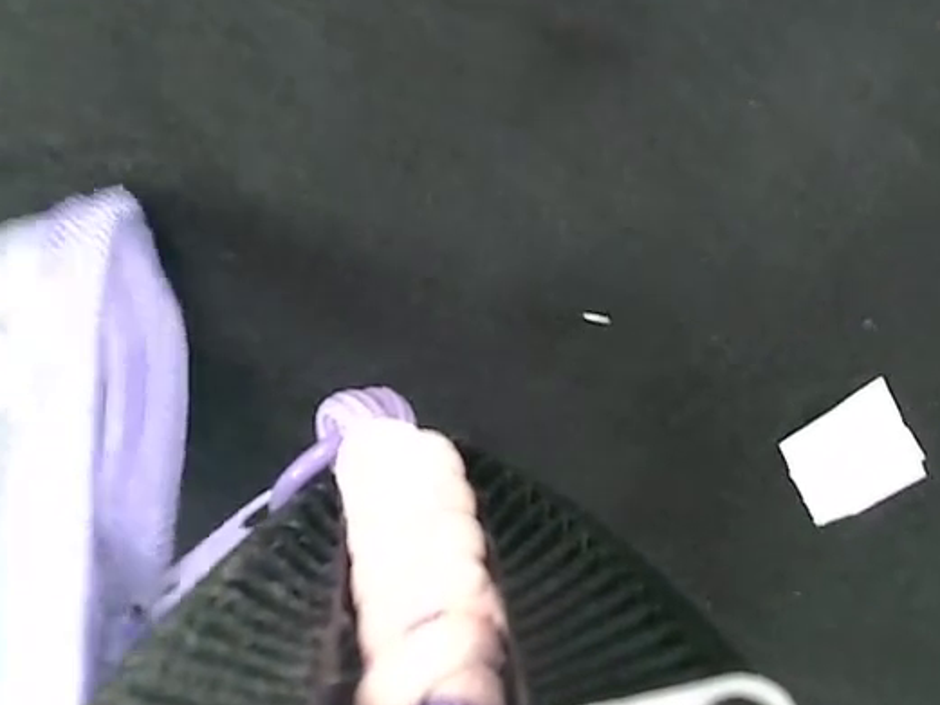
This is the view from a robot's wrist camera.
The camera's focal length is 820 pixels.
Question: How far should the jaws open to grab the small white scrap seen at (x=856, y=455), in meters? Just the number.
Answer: 0.02

